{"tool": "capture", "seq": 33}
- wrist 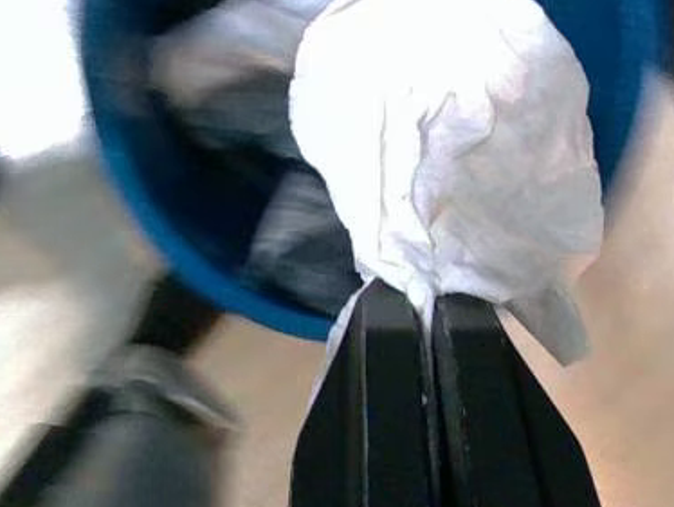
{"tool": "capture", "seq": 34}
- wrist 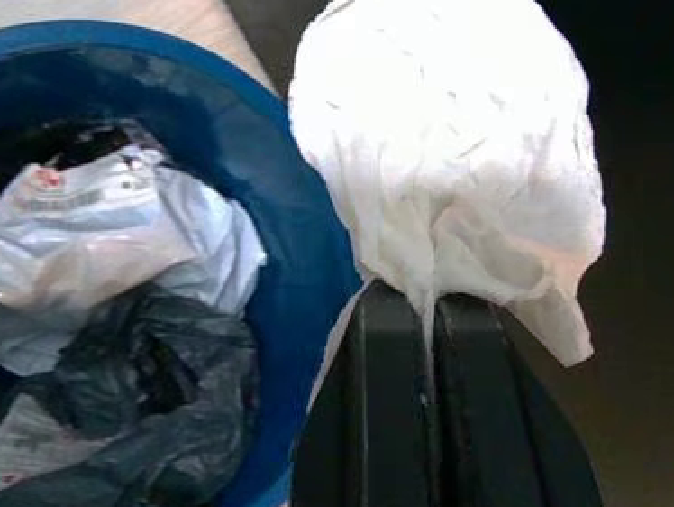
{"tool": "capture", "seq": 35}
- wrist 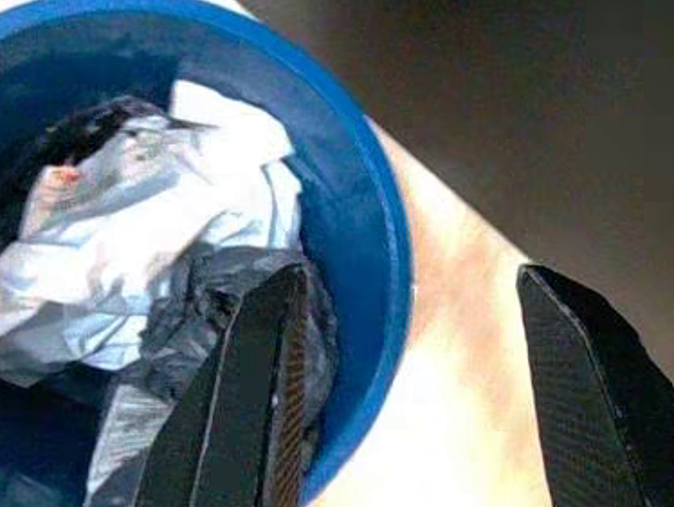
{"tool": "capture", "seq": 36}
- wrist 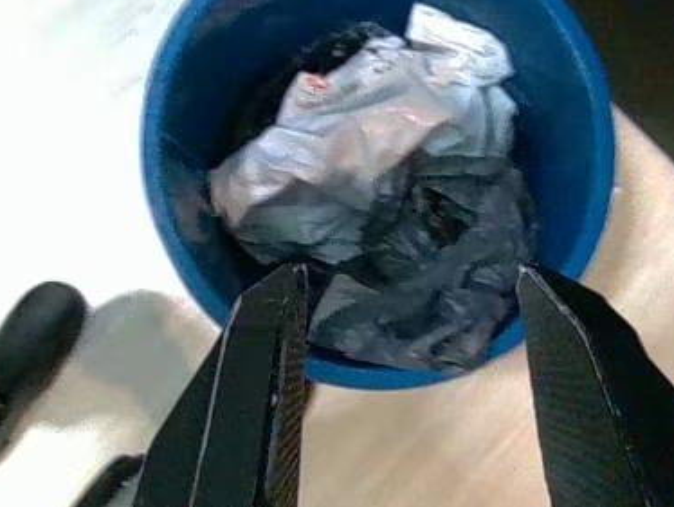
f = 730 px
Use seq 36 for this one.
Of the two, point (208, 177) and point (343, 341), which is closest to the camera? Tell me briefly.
Point (343, 341) is closer.
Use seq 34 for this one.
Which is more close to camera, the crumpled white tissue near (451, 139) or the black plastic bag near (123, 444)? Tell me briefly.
Pretty sure it's the crumpled white tissue.
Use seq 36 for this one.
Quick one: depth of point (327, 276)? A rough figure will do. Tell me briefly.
I'd estimate 0.62 metres.
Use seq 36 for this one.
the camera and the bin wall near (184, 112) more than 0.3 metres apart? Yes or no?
Yes
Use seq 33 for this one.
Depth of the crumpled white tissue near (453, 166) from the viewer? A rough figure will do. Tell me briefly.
Close to 0.10 metres.
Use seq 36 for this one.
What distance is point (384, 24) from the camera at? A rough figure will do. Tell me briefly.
Point (384, 24) sits about 0.59 metres away.
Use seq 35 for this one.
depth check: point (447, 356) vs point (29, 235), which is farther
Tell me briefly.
Point (447, 356) lies farther out.
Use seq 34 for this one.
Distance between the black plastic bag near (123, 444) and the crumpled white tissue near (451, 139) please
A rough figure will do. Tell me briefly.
Roughly 0.39 metres.
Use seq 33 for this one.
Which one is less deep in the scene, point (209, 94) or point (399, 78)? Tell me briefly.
Point (399, 78) is closer to the camera.
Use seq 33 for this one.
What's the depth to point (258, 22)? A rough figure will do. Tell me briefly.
It's 0.44 metres away.
